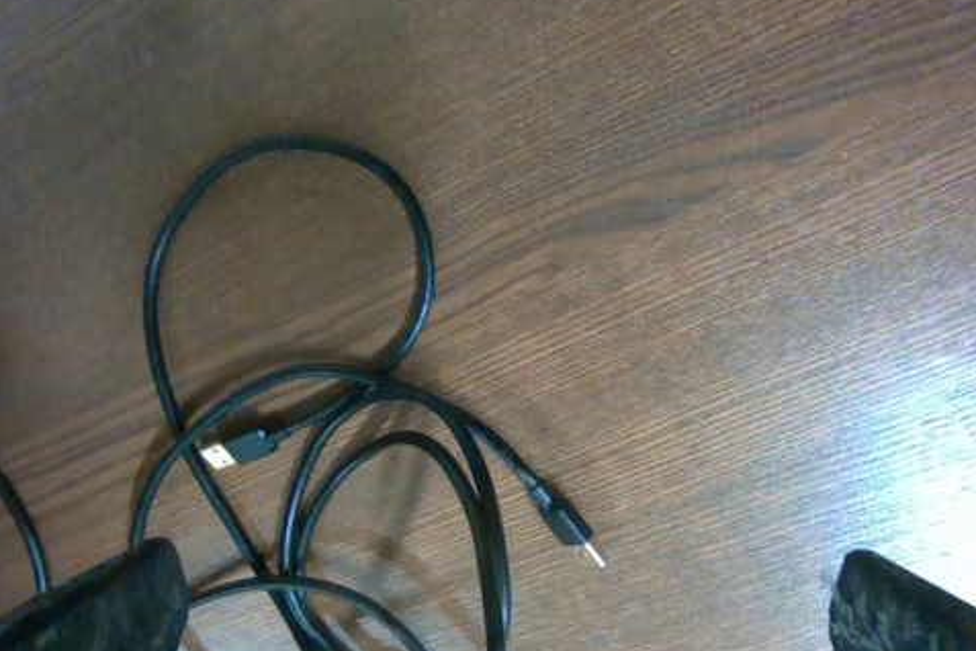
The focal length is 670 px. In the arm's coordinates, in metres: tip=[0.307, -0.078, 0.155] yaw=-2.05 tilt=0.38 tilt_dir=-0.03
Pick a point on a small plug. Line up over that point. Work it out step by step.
Small plug: pixel (563, 518)
Going straight down, the gripper lands at: (588, 391)
Error right in the image ≈ -0.008 m
Error up in the image ≈ -0.050 m
Image right, in the arm's axes = (cos(yaw), sin(yaw)) = (cos(-2.05), sin(-2.05)) = (-0.461, -0.887)
Image up, in the arm's axes = (-sin(yaw), cos(yaw)) = (0.887, -0.461)
Move = error right × image right + error up × image up = -0.008 × (-0.461, -0.887) + (-0.050) × (0.887, -0.461) = (-0.041, 0.030) m
Target = tip + move = (0.307, -0.078) + (-0.041, 0.030) = (0.266, -0.048) m
Distance to move = √((-0.041)² + 0.030²) = 0.051 m
Lined up before moving (within 0.02 m)? 0.051 ≥ 0.02, so no
